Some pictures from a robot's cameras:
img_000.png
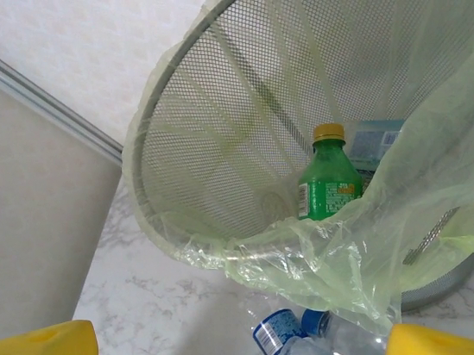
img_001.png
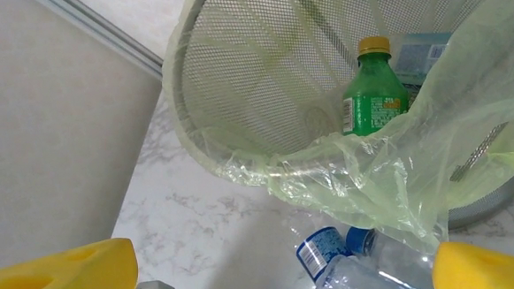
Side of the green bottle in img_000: right.
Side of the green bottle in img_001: right.
